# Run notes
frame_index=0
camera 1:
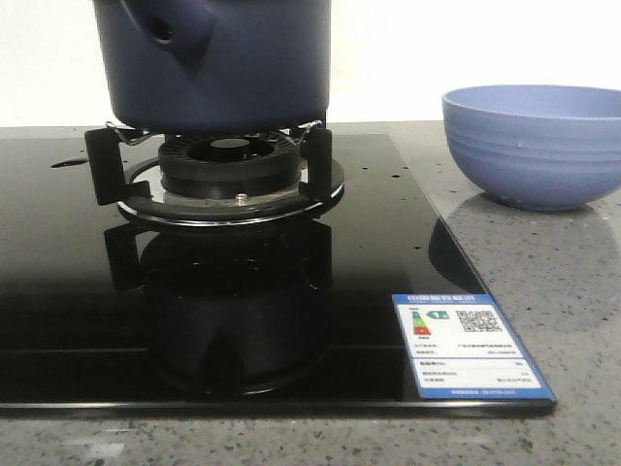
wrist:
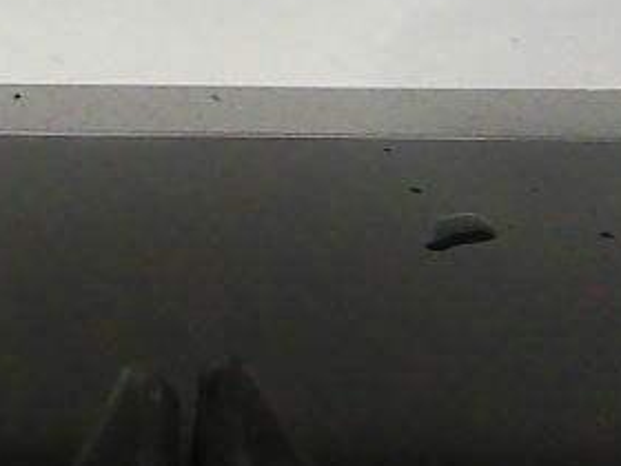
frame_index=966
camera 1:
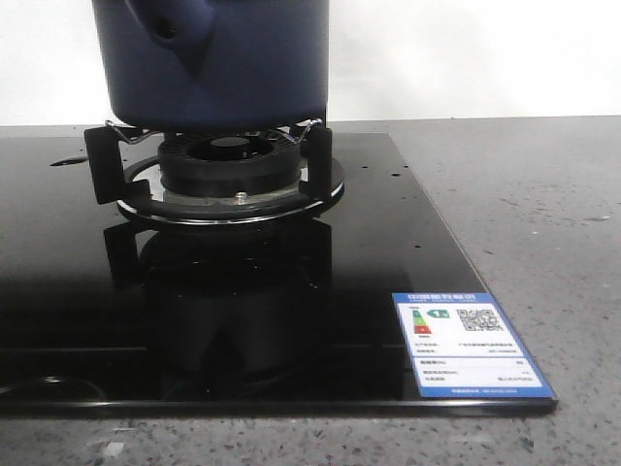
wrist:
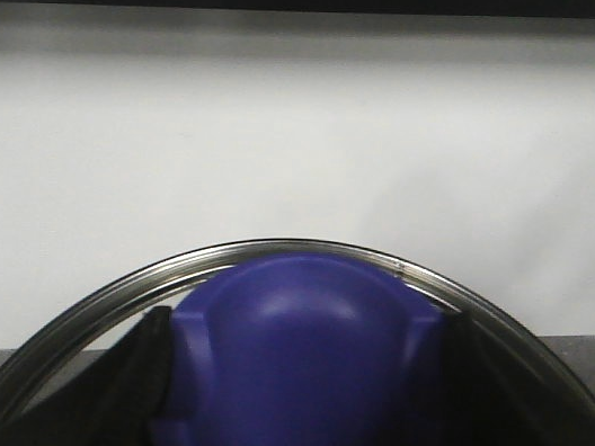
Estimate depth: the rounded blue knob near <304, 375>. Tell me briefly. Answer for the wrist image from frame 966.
Depth: 11.6 cm.
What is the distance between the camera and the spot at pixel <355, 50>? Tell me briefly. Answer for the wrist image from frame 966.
That's 36.9 cm.
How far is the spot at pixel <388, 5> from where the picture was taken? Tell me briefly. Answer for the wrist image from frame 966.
Depth: 30.5 cm.
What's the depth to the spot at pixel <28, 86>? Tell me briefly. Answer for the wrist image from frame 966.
I'd estimate 36.9 cm.
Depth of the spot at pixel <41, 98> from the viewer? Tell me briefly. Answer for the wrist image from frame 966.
37.4 cm, roughly.
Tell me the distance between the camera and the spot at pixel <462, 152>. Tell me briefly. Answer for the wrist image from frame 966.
Roughly 41.5 cm.
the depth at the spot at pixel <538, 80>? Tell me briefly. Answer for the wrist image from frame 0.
Around 58.3 cm.
